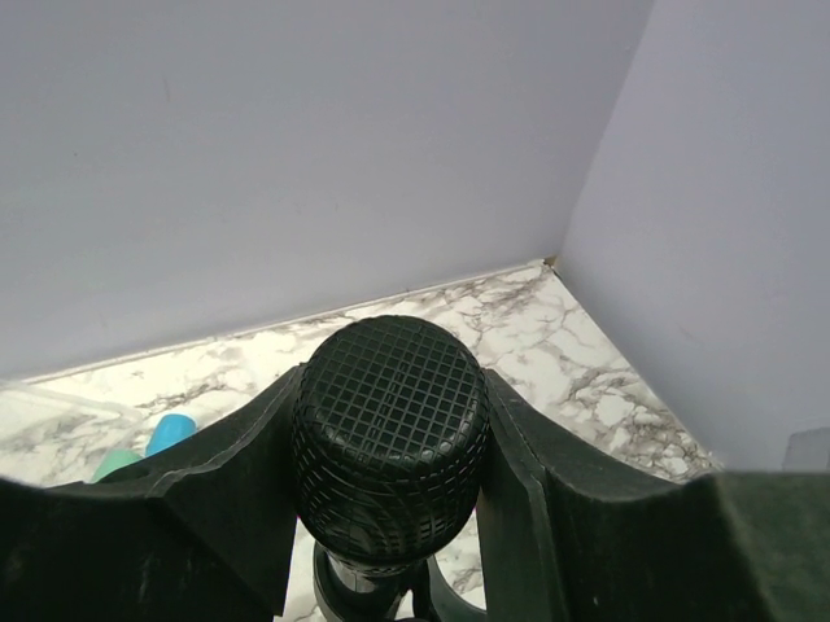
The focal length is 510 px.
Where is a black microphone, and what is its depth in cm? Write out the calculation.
Location: (391, 430)
Edges: (295, 467), (481, 467)
Size in the image = 481 − 295 = 186 px
Real size ≈ 3.9 cm
Distance from the camera = focal length × real size ÷ size in the image = 510 × 3.9 ÷ 186 = 10.7 cm
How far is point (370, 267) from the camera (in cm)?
70.9
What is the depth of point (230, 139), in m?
0.502
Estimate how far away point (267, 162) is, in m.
0.536
